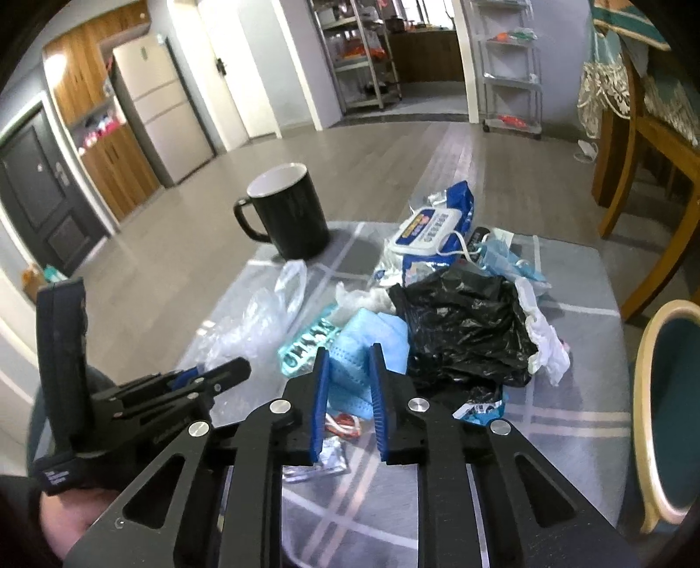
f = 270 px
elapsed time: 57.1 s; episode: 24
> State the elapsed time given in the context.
57.1 s
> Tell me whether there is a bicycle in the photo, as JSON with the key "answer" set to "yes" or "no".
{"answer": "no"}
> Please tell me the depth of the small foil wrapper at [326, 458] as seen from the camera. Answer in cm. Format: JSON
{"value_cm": 18.3}
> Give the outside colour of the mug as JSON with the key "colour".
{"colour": "black"}
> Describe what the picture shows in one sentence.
A gripper reaches over a grey checked cloth holding a mug and a pile of plastic bags, wrappers and other litter, in a room with a wooden chair, shelves and a fridge.
